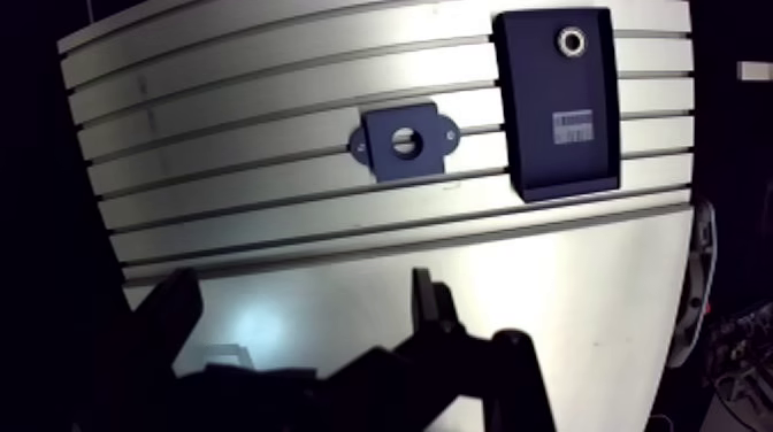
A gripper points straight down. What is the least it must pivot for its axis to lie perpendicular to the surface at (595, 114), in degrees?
1°

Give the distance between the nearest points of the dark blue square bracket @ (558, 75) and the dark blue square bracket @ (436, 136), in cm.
5.2 cm

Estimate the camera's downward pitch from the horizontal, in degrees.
71°

